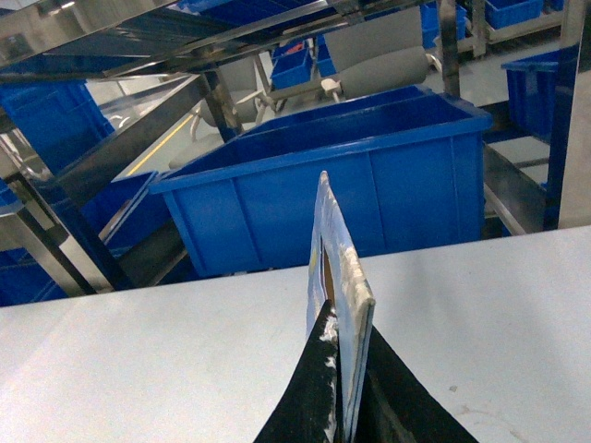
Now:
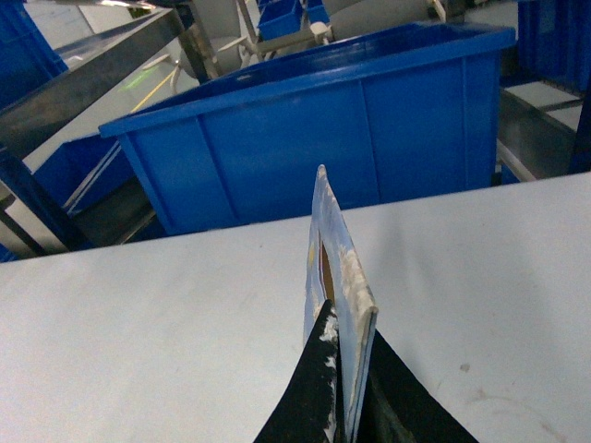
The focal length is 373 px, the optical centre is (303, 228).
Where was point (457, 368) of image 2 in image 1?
[447, 389]
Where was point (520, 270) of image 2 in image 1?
[499, 311]
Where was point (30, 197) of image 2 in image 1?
[86, 241]
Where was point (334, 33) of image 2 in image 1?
[343, 88]
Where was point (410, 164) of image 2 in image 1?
[411, 219]
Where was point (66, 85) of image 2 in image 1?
[115, 145]
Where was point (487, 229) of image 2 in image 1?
[474, 276]
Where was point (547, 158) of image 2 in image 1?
[529, 212]
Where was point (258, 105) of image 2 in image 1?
[283, 170]
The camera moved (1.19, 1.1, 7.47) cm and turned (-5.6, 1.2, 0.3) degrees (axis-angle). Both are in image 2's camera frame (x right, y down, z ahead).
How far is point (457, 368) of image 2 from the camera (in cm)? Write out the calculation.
Same point in image 1: (447, 389)
Lens distortion: small
Without the rotation = (447, 389) rotated by (5.6, -1.2, -0.3) degrees = (434, 346)
Shift in x = 434 − 457 = -23 px
Pixels from centre = 434 − 303 = 131 px
Depth = (focal length × move right − pixels from centre × move ahead) / shift = (373 × 1.19 − 131 × 7.47) / (-23) = (443.87 − 978.57) / (-23) = -534.7 / (-23) = 23.2 cm
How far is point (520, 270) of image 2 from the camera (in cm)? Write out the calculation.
Same point in image 1: (499, 311)
Lens distortion: small
Without the rotation = (499, 311) rotated by (5.6, -1.2, -0.3) degrees = (486, 272)
Shift in x = 486 − 520 = -34 px
Pixels from centre = 486 − 303 = 183 px
Depth = (focal length × move right − pixels from centre × move ahead) / shift = (373 × 1.19 − 183 × 7.47) / (-34) = (443.87 − 1367.01) / (-34) = -923.14 / (-34) = 27.2 cm
